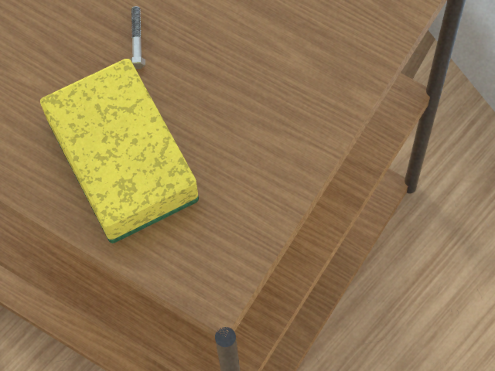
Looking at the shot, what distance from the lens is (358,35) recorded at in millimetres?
878

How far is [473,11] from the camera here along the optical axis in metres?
1.22

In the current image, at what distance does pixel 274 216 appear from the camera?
0.83 metres

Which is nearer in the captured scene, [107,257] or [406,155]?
[107,257]

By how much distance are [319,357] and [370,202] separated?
15.3 cm

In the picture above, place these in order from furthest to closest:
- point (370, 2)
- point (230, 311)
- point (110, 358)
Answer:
point (110, 358) > point (370, 2) > point (230, 311)

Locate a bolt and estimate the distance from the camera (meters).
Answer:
(136, 39), 0.873 meters

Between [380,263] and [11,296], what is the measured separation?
342 mm

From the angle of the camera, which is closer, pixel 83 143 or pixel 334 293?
pixel 83 143

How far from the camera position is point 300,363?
4.020 ft

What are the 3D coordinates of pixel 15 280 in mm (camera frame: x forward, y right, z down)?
(1243, -213, 88)

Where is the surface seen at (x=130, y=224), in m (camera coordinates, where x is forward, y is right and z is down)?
(0.815, -0.071, 0.024)

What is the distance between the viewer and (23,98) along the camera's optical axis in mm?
868

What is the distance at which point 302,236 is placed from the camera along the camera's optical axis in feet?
3.42

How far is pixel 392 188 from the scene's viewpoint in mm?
1267

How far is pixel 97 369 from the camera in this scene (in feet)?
4.03

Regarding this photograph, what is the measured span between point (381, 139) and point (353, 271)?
0.21m

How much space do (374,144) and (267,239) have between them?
26.2 cm
